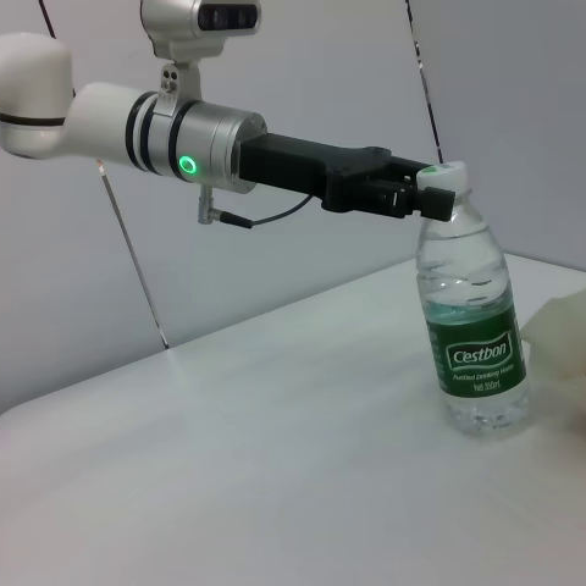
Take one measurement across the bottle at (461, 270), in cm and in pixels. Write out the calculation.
Physical span: about 18.3 cm
Opposite edges: (440, 165), (493, 430)
Span in pixels = sqrt((493 - 440)^2 + (430 - 165)^2) = 270 px
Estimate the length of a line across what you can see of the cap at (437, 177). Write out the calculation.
Physical span: about 3.2 cm
Opposite edges: (416, 177), (468, 177)
Span in pixels = 468 - 416 = 52 px
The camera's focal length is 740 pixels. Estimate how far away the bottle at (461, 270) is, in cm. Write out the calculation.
Distance = focal length * physical span / span in pixels = 740 * 18.3 / 270 = 50.2 cm
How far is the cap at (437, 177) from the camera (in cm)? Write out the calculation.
Distance = focal length * physical span / span in pixels = 740 * 3.2 / 52 = 45.5 cm
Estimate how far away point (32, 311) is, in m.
0.840
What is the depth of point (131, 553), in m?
0.499
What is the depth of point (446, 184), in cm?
46.6
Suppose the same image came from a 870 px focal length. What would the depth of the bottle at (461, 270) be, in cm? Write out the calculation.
Distance = focal length * physical span / span in pixels = 870 * 18.3 / 270 = 59.0 cm
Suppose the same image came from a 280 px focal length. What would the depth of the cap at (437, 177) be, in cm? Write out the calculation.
Distance = focal length * physical span / span in pixels = 280 * 3.2 / 52 = 17.2 cm
